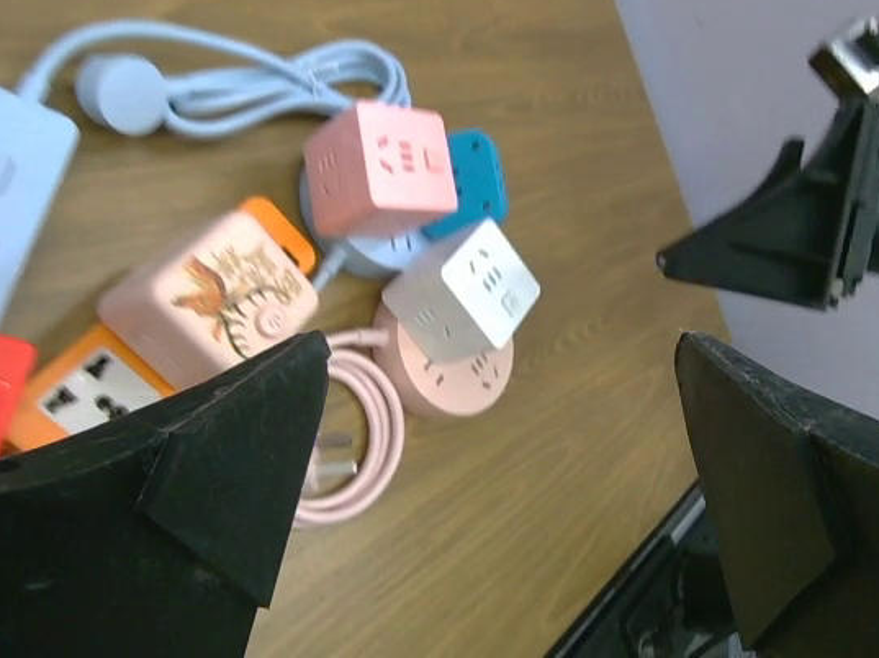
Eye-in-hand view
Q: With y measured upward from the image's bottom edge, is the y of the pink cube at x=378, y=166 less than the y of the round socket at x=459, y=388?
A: no
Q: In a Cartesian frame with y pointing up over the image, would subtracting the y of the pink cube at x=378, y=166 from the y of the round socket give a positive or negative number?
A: negative
